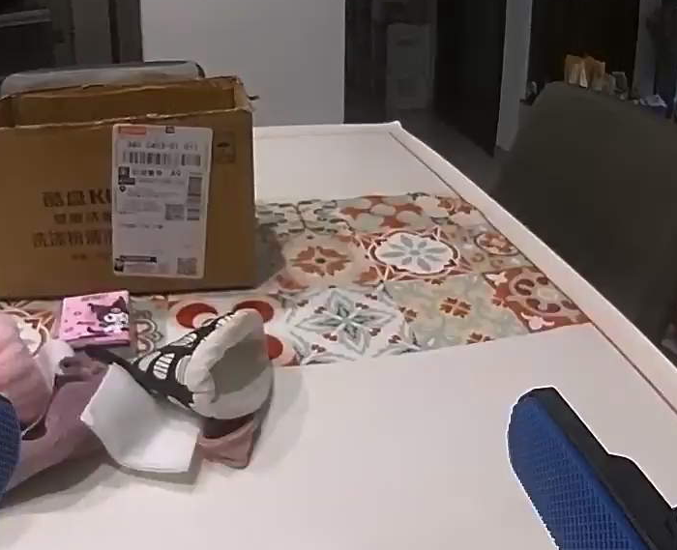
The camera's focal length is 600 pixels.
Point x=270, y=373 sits 37.6cm from the camera.
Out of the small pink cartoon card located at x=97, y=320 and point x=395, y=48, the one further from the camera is point x=395, y=48.
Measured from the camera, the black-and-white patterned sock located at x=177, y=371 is 30.9cm away.
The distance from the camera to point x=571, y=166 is 63.9cm.
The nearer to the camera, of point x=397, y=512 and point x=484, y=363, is point x=397, y=512.
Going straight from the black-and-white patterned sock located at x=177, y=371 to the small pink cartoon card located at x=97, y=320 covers 11.3cm.
